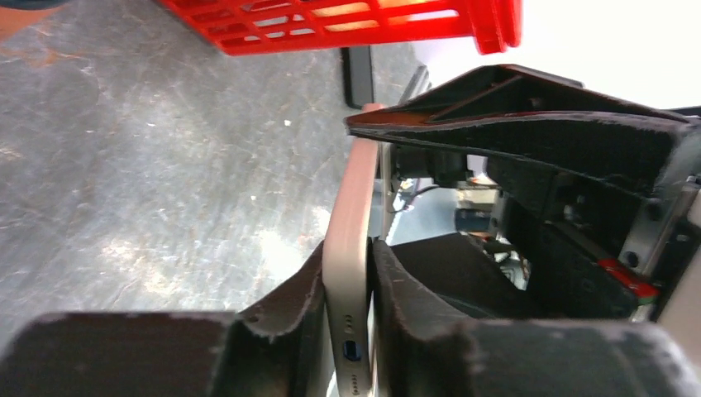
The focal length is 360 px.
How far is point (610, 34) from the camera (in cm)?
66.1
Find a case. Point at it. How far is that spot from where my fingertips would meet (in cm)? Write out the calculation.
Where the fingertips would meet: pixel (351, 244), depth ~ 14.9 cm
Case: pixel (351, 231), depth ~ 10.2 cm
Forward = object depth - fingertip depth = 10.2 - 14.9 = -4.7 cm
Right of the fingertips ~ 0.0 cm
Down from the fingertips ~ -0.9 cm
Total distance = sqrt(forward**2 + right**2 + down**2) = sqrt((-4.7)**2 + 0.0**2 + (-0.9)**2) = 4.8 cm
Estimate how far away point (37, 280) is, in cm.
20.4
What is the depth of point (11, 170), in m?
0.195
